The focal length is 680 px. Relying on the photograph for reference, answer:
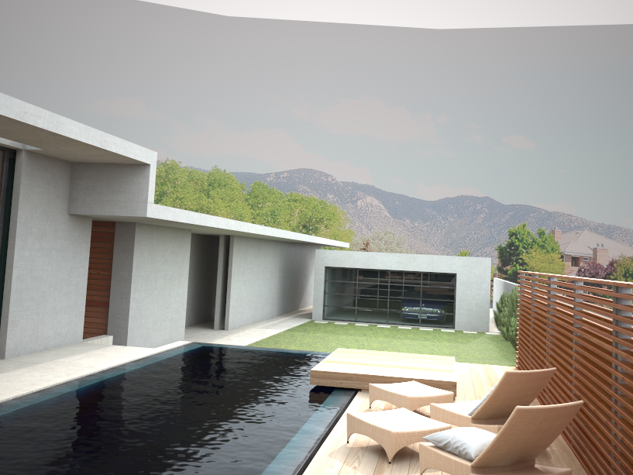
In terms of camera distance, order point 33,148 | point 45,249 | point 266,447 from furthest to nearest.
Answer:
1. point 45,249
2. point 33,148
3. point 266,447

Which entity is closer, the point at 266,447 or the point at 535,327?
the point at 266,447

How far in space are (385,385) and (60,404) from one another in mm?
3815

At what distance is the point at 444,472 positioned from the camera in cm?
612

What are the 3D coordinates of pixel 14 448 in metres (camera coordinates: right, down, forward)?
(-2.68, 1.86, 6.22)

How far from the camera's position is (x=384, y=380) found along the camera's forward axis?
9.49 metres

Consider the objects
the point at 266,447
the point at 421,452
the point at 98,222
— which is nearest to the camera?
the point at 421,452

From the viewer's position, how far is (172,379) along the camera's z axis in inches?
386

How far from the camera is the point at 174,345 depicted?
1310 centimetres

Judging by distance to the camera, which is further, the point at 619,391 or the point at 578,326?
the point at 578,326

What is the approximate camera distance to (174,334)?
57.0 feet

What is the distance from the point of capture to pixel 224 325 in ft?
73.4

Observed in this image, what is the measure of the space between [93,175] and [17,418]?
18.9 ft

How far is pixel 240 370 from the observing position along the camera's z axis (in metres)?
10.9

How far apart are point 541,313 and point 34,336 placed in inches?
315

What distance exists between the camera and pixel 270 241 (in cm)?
2632

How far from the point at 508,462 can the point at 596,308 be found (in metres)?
1.71

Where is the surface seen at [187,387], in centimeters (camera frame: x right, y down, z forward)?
(-171, 200, 928)

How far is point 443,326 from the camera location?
26438 millimetres

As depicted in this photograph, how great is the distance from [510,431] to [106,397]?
17.0ft

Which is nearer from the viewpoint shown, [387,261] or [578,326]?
[578,326]

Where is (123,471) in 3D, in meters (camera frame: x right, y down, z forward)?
(-1.58, 1.91, 5.74)

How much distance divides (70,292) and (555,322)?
831 cm
